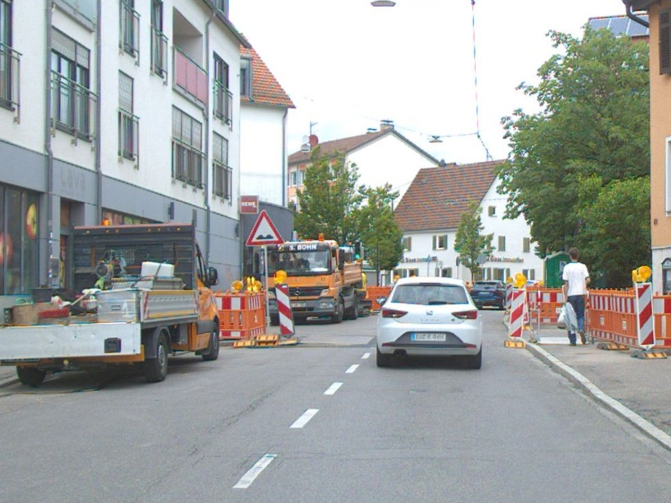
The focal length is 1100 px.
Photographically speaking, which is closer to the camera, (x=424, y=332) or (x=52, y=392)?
(x=52, y=392)

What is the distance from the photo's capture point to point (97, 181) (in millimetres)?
28299

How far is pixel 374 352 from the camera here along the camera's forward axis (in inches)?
843

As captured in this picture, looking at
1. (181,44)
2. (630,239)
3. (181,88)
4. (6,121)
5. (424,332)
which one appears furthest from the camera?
(181,44)

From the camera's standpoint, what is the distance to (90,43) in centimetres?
2807

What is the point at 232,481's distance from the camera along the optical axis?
8.18 meters

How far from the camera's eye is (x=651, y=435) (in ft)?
34.5

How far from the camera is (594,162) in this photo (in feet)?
114

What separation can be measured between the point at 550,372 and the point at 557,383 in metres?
1.75

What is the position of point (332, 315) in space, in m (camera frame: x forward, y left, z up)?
(35.78, 0.09, -1.98)

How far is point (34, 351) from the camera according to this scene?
49.9ft

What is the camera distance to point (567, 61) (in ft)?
121

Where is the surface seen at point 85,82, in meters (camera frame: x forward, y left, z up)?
(28.08, 6.09, 3.94)

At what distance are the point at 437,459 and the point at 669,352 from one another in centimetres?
1067

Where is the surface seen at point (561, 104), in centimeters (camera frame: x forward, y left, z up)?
(3549, -734, 457)

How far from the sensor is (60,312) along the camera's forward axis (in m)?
15.3

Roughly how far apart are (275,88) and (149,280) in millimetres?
44236

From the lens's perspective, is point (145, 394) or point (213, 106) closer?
point (145, 394)

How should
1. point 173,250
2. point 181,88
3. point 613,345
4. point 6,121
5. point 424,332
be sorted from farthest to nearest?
point 181,88
point 6,121
point 613,345
point 173,250
point 424,332

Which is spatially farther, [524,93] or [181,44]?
[181,44]

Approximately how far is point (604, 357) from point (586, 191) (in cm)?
1329

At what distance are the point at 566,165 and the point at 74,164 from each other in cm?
1415

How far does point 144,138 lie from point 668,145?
51.4 ft
